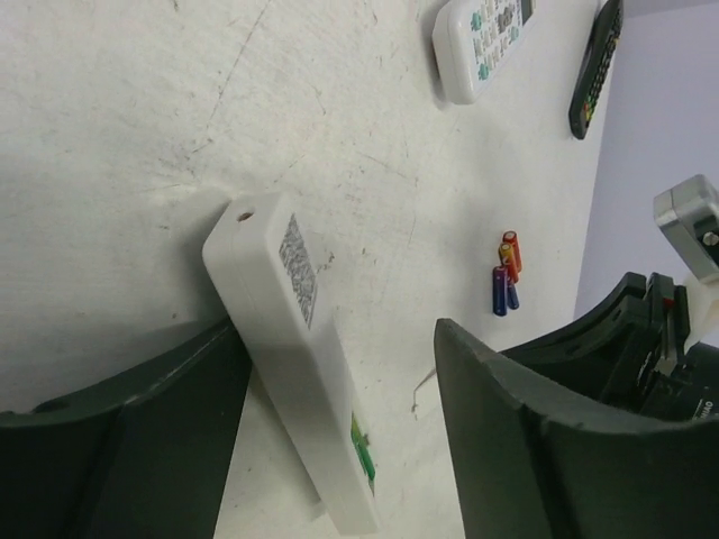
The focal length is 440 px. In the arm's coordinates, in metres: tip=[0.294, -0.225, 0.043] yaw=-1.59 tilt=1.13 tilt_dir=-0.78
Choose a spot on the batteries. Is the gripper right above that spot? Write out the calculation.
Batteries: at (361, 441)
Where the gripper would land: (328, 322)
Offset right in the image ≈ 0.021 m
Offset up in the image ≈ -0.055 m
Image right, in the arm's axes = (cos(yaw), sin(yaw)) = (cos(-1.59), sin(-1.59)) = (-0.019, -1.000)
Image up, in the arm's axes = (-sin(yaw), cos(yaw)) = (1.000, -0.019)
Move = offset right · image right + offset up · image up = 0.021 · (-0.019, -1.000) + (-0.055) · (1.000, -0.019) = (-0.055, -0.020) m
New position = tip + move = (0.294, -0.225) + (-0.055, -0.020) = (0.239, -0.245) m
Length of the move = √((-0.055)² + (-0.020)²) = 0.059 m
Lined up (within 0.02 m)? 0.059 ≥ 0.02, so no
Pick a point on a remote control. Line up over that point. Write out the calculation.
Remote control: at (287, 337)
Where the gripper would land: (328, 322)
Offset right in the image ≈ -0.025 m
Offset up in the image ≈ 0.002 m
Image right, in the arm's axes = (cos(yaw), sin(yaw)) = (cos(-1.59), sin(-1.59)) = (-0.019, -1.000)
Image up, in the arm's axes = (-sin(yaw), cos(yaw)) = (1.000, -0.019)
Move = offset right · image right + offset up · image up = -0.025 · (-0.019, -1.000) + 0.002 · (1.000, -0.019) = (0.002, 0.025) m
New position = tip + move = (0.294, -0.225) + (0.002, 0.025) = (0.296, -0.200) m
Length of the move = √(0.002² + 0.025²) = 0.025 m
Lined up already (within 0.02 m)? 0.025 ≥ 0.02, so no
